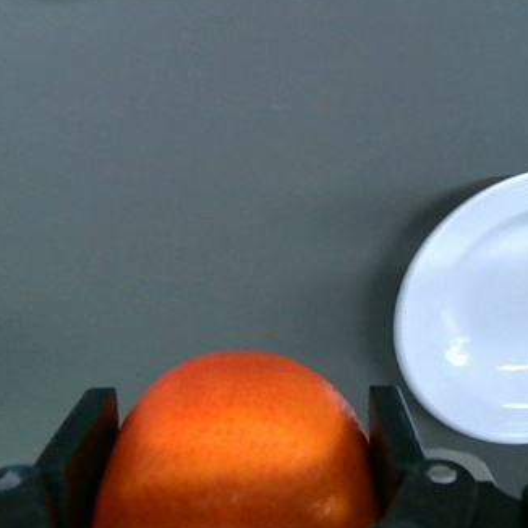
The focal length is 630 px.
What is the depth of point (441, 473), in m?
0.113
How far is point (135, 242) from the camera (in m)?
0.445
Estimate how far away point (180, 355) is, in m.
0.474
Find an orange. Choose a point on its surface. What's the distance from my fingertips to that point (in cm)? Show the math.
Where the fingertips would meet: pixel (244, 441), depth: about 16.4 cm
Orange: pixel (237, 481), depth: about 11.8 cm
Ahead = object depth - fingertip depth = 11.8 - 16.4 = -4.6 cm
Right of the fingertips: about 0.2 cm
Down from the fingertips: about -1.0 cm
Straight-line distance = sqrt(ahead^2 + right^2 + down^2) = sqrt((-4.6)^2 + 0.2^2 + (-1.0)^2) = 4.7 cm
